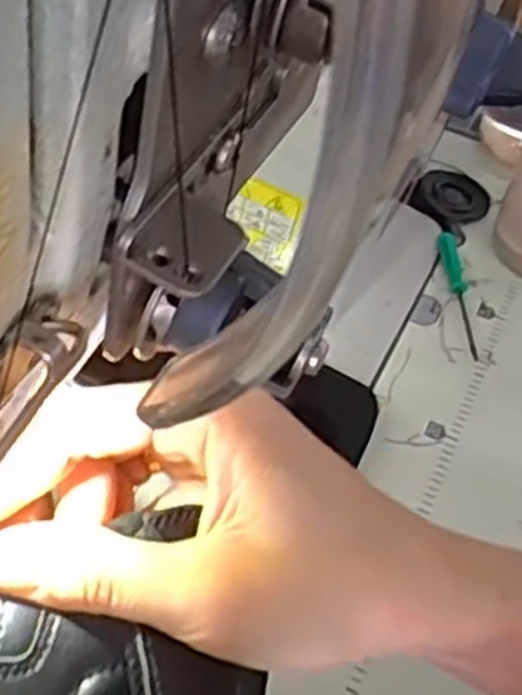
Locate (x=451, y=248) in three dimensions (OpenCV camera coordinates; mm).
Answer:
(129, -67, 579)

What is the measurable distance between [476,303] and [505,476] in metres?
0.12

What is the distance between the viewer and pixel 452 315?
0.55 metres

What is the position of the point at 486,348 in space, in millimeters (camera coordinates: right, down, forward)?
(140, 0, 540)

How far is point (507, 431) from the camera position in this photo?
50.9 cm

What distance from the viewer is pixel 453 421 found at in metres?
0.51

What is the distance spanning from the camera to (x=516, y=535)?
0.47 metres

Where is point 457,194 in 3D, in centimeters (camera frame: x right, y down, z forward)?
(14.2, -11.0, 61.3)

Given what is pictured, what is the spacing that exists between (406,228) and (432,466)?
0.577ft

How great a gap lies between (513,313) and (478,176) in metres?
0.13

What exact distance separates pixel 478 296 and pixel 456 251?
0.04 m

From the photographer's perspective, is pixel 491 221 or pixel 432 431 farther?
pixel 491 221

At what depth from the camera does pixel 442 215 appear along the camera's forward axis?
0.60 m

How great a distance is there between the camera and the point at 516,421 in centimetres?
51.4

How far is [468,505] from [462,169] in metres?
0.27

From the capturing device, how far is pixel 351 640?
9.47 inches

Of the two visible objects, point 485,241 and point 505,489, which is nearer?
point 505,489

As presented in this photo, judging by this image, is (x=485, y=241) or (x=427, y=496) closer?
(x=427, y=496)

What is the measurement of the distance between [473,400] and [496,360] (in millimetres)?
35

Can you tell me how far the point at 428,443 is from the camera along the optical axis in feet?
1.64

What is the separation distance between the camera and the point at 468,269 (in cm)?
57.6
